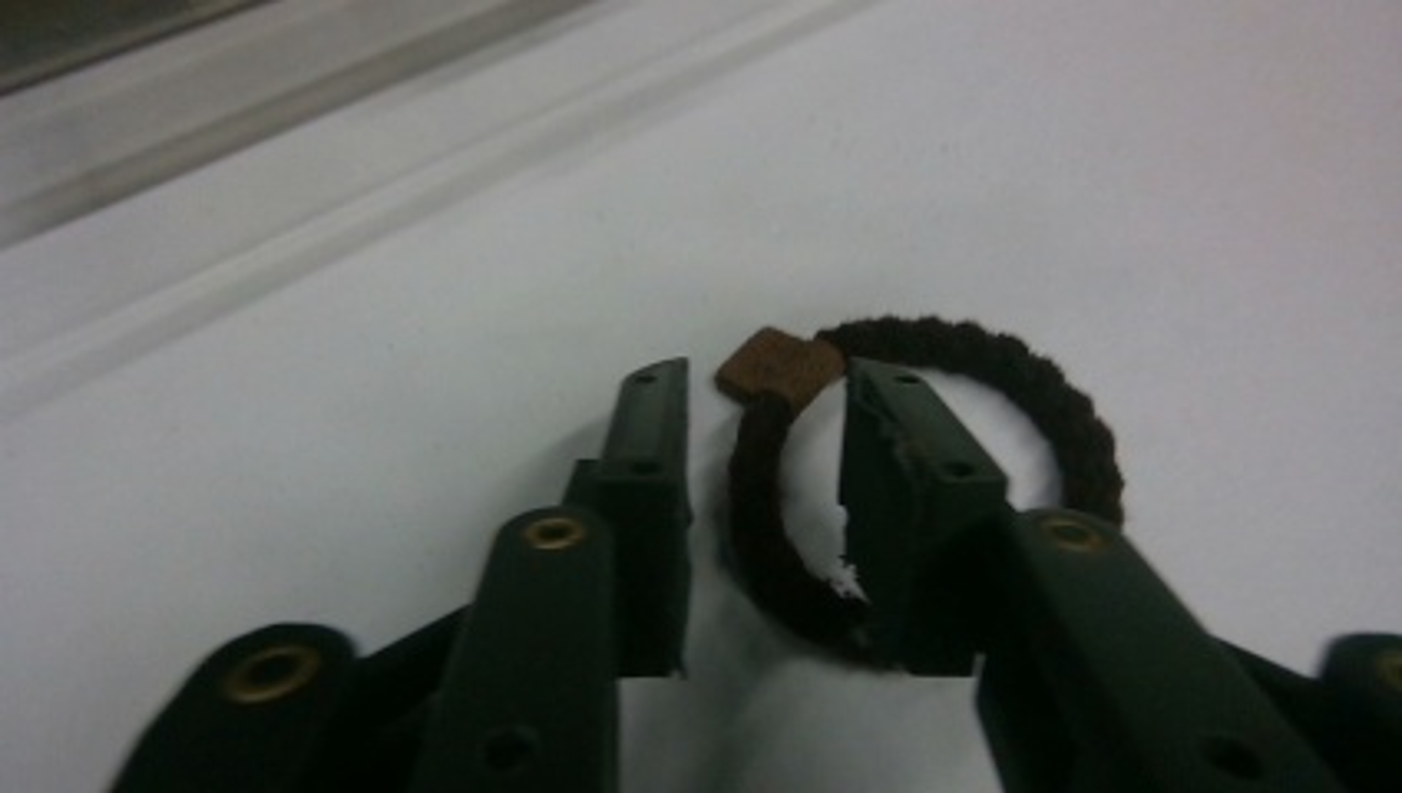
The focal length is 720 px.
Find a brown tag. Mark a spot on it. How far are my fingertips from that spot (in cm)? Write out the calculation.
Where the fingertips would meet: at (762, 444), depth: about 11.4 cm
Brown tag: at (782, 365), depth: about 12.9 cm
Forward = object depth - fingertip depth = 12.9 - 11.4 = 1.5 cm
Right of the fingertips: about 0.5 cm
Down from the fingertips: about -1.3 cm
Total distance = sqrt(forward^2 + right^2 + down^2) = sqrt(1.5^2 + 0.5^2 + (-1.3)^2) = 2.0 cm
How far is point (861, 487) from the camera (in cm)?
9.1
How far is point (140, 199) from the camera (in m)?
0.148
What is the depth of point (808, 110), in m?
0.161
